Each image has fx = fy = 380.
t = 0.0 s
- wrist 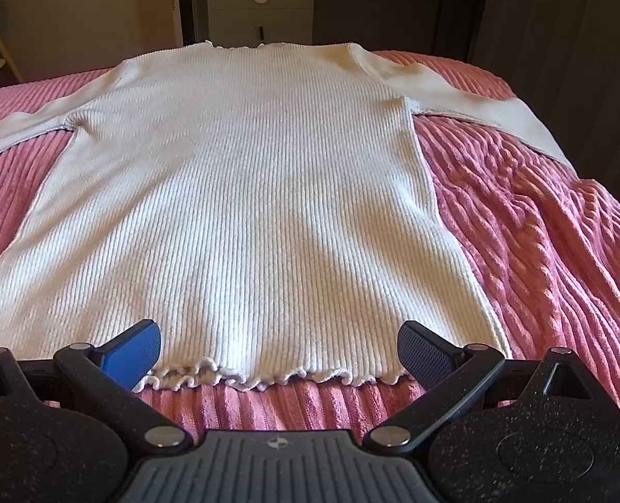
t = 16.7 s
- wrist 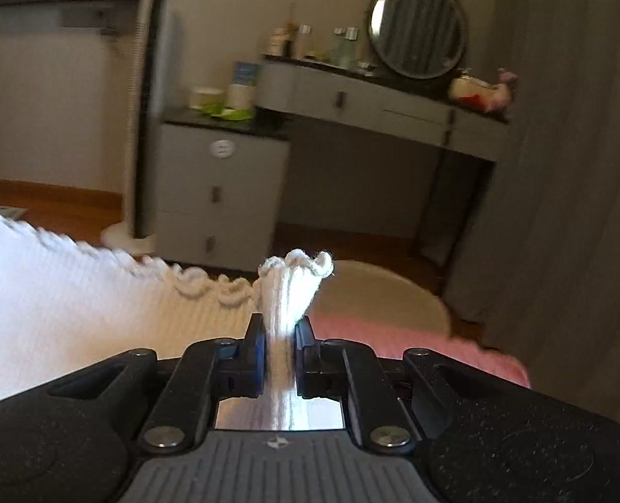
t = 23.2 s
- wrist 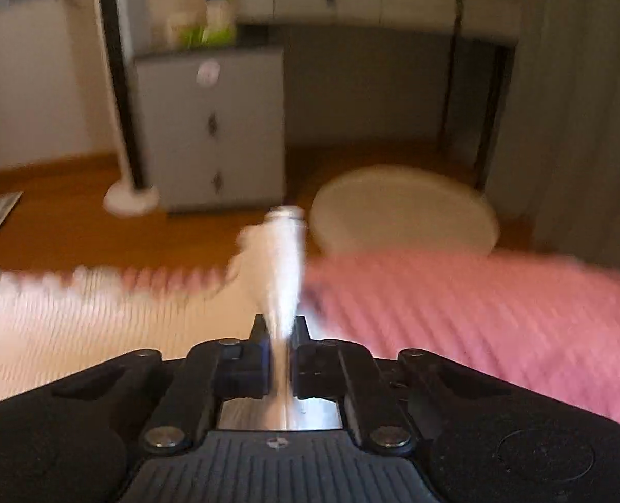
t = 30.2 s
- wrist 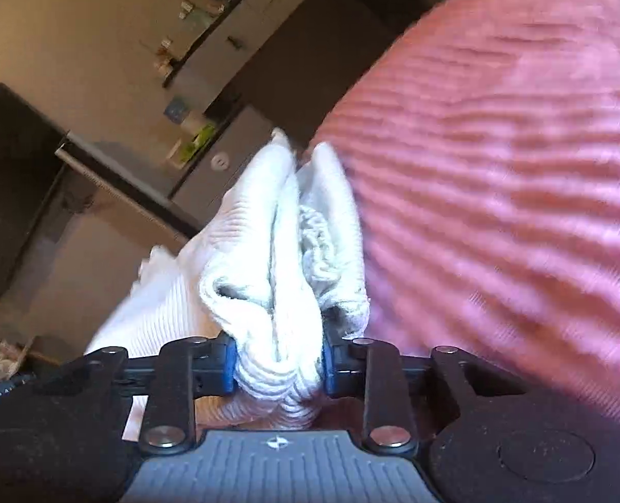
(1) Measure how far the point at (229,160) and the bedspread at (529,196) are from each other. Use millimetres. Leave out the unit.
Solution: 1124
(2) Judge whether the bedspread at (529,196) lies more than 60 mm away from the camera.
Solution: Yes.
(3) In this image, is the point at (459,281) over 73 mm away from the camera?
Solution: Yes.
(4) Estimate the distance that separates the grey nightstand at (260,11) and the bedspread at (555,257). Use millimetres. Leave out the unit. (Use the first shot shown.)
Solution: 1355
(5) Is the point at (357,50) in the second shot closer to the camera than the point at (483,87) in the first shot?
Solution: No.
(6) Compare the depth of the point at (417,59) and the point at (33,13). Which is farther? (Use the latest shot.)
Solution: point at (33,13)
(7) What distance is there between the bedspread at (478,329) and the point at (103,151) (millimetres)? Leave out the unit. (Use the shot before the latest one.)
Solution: 1659
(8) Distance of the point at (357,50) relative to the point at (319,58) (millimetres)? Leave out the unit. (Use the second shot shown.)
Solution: 164
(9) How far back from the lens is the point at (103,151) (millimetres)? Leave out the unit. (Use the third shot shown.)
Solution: 1445
